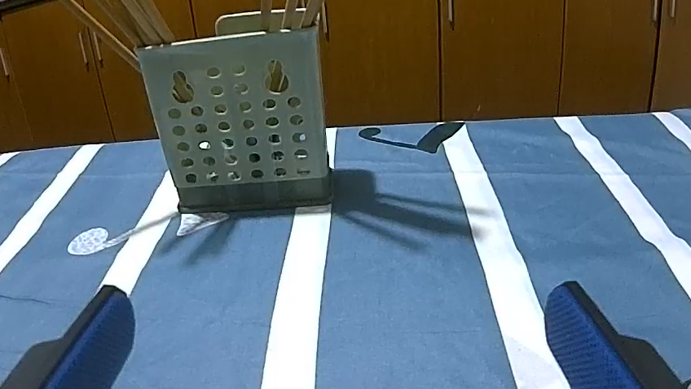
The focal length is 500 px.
### Set the gripper width for the perforated metal holder: how wide is it?
A. 19cm B. 13cm
B.

